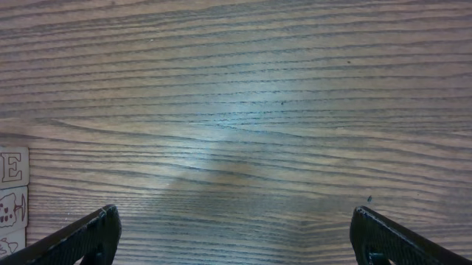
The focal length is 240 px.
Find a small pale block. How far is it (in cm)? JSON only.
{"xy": [13, 154], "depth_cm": 17.1}
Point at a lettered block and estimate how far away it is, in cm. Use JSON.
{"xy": [12, 240], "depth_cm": 16.8}
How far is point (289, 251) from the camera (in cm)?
17.9
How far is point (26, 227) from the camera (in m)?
0.178
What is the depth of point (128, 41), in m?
0.194
